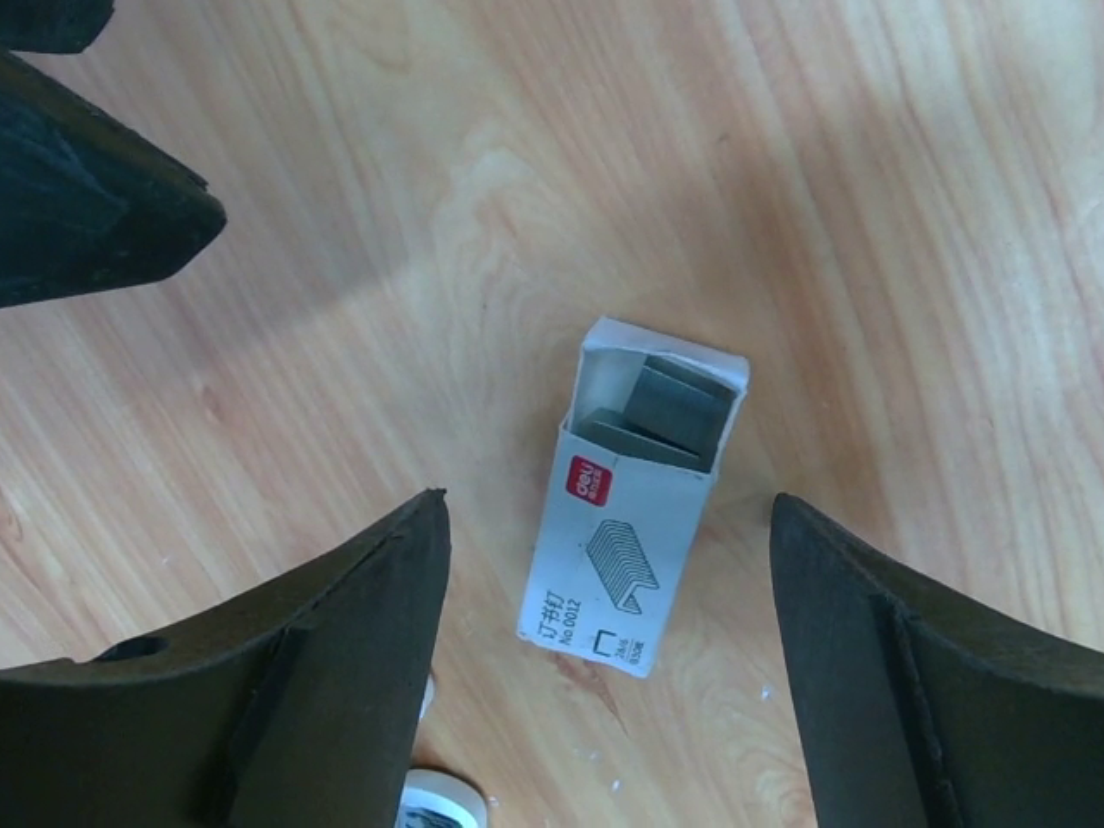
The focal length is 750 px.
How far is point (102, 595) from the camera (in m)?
0.221
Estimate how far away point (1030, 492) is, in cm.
13.7
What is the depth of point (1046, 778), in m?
0.057
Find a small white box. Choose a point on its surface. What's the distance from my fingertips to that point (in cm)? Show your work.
Where the fingertips would meet: pixel (608, 508), depth: about 14.9 cm
Small white box: pixel (625, 501), depth: about 13.8 cm
Forward = object depth - fingertip depth = 13.8 - 14.9 = -1.1 cm
Right of the fingertips: about 0.3 cm
Down from the fingertips: about -0.3 cm
Distance = sqrt(forward^2 + right^2 + down^2) = sqrt((-1.1)^2 + 0.3^2 + (-0.3)^2) = 1.2 cm
